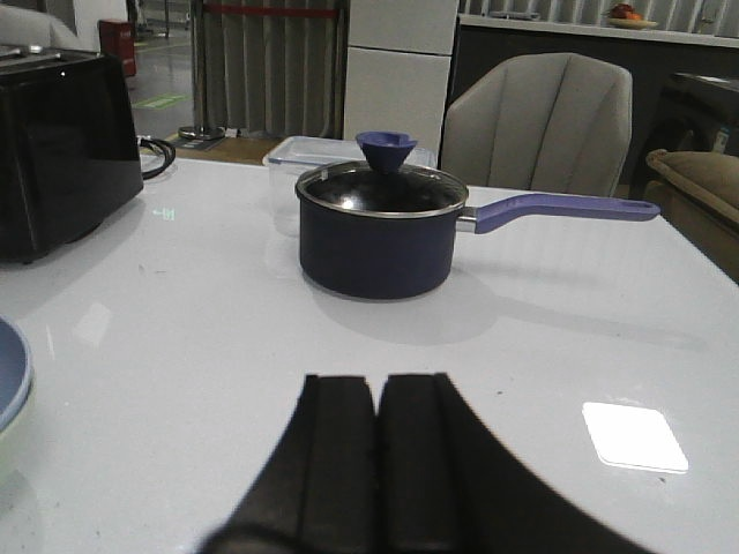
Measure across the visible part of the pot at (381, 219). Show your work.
Actual size ≈ 32.8 cm
Edge pixels: (300, 215), (656, 215)
Size in the image = 656 - 300 = 356 px
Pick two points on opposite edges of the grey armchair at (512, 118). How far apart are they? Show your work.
Actual size ≈ 45.6 cm
Edge pixels: (447, 112), (630, 129)
Size in the image = √((630 - 447)² + (129 - 112)²) = 184 px
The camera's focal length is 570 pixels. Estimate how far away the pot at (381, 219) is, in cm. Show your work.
Depth = focal length · actual size / size in the image = 570 · 32.8 / 356 = 52.5 cm
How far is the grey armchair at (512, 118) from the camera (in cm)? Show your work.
Depth = focal length · actual size / size in the image = 570 · 45.6 / 184 = 141.3 cm
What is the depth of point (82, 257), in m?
0.583
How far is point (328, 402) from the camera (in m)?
0.101
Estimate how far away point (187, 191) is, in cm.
78.6
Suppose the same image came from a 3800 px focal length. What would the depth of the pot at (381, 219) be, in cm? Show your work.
Depth = focal length · actual size / size in the image = 3800 · 32.8 / 356 = 350.1 cm
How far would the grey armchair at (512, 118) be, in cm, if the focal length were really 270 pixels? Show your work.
Depth = focal length · actual size / size in the image = 270 · 45.6 / 184 = 66.9 cm
